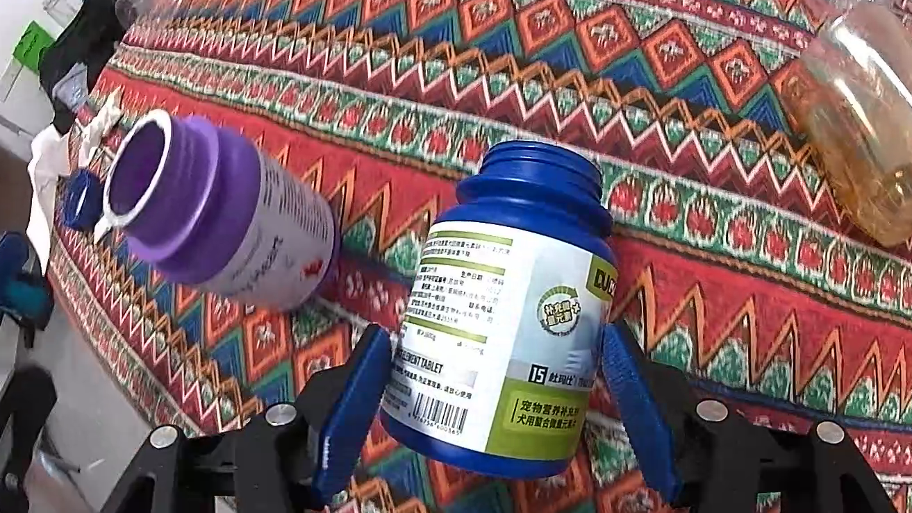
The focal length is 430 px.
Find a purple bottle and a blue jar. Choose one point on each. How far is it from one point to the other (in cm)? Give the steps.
Purple bottle: at (205, 208), depth ≈ 11.0 cm
Blue jar: at (494, 365), depth ≈ 10.1 cm
Difference across the image ≈ 9.8 cm
Depth difference = 11.0 − 10.1 = 0.9 cm
Straight-line distance = √(difference across the image² + depth difference²) = √(9.8² + 0.9²) = 9.8 cm
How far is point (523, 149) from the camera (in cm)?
12.9
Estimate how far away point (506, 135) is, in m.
0.195
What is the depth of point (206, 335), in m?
0.185
